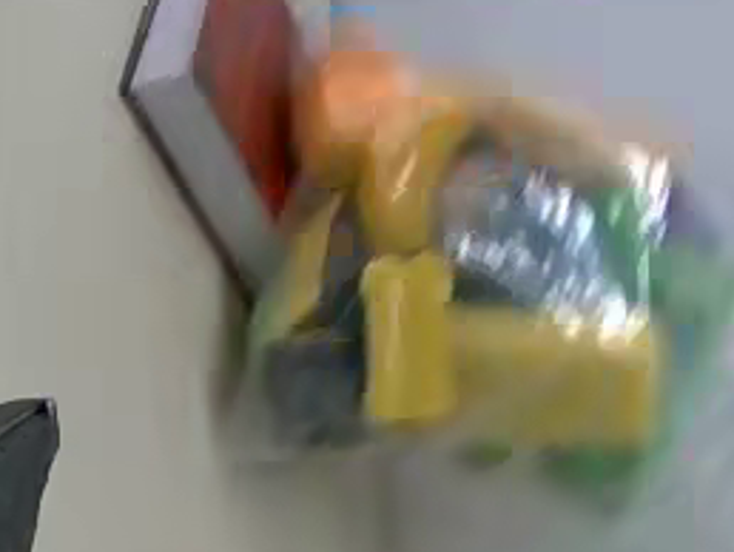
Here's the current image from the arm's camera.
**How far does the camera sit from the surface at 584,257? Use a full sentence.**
The distance from the camera to the surface at 584,257 is 0.410m.

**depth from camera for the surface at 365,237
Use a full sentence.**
From the viewpoint of this photo, the surface at 365,237 is 0.398m away.

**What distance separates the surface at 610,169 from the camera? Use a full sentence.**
The estimated depth of the surface at 610,169 from the camera is 0.436m.

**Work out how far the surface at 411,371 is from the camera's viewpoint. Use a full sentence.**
The distance between the lens and the surface at 411,371 is 0.375m.

